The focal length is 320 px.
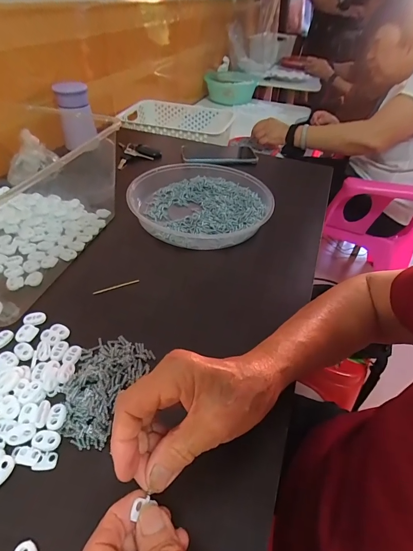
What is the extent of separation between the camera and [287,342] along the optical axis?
26.0 centimetres

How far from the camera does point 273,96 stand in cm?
161.3

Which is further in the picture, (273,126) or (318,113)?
(318,113)

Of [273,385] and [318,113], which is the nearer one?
[273,385]

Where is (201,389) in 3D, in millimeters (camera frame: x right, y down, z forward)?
(-3, 72, 200)

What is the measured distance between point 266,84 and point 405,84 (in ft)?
2.537

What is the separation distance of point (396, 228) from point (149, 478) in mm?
1199

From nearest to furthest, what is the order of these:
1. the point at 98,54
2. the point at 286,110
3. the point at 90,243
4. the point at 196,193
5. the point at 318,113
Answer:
the point at 90,243
the point at 196,193
the point at 98,54
the point at 318,113
the point at 286,110

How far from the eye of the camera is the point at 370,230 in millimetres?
1110

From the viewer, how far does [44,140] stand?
0.688 metres

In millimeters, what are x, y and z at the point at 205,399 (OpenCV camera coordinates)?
(0, 78, 200)

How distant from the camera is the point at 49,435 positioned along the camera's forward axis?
0.266m

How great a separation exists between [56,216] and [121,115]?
536mm

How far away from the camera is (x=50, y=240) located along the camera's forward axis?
0.459 metres

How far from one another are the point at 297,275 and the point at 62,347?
1.050ft

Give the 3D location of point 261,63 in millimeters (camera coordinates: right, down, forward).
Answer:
(327, -1253, 1876)

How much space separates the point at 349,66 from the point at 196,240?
198.6cm

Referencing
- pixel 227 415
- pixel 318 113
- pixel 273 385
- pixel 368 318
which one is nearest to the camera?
pixel 227 415

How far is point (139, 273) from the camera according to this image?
1.377ft

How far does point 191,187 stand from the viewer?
577 mm

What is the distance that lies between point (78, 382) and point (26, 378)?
0.049 metres

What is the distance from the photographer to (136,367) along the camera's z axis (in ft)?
1.048

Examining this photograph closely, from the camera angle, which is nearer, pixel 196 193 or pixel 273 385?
pixel 273 385
